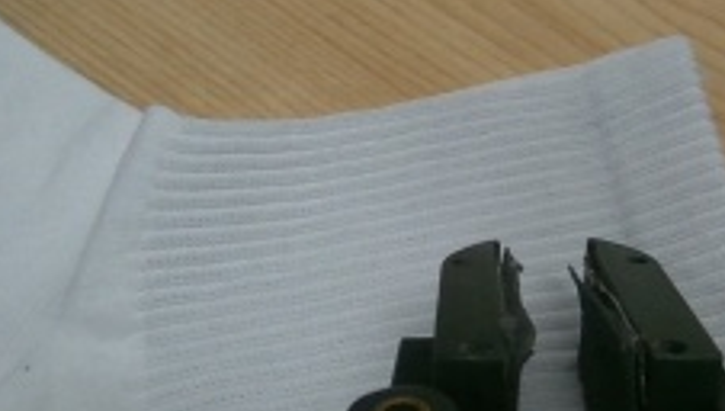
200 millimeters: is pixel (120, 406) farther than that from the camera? no
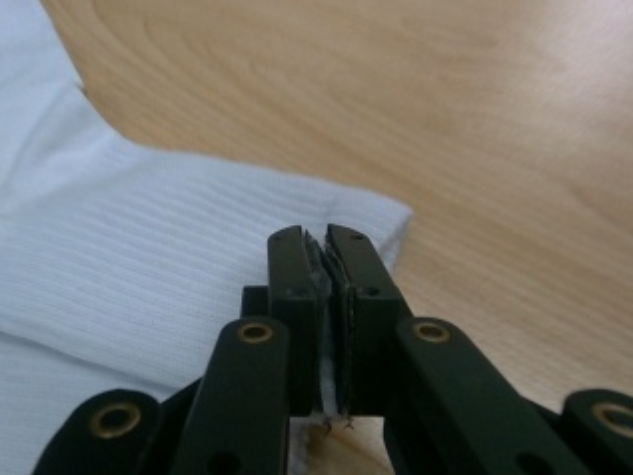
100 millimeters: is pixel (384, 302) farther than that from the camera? no
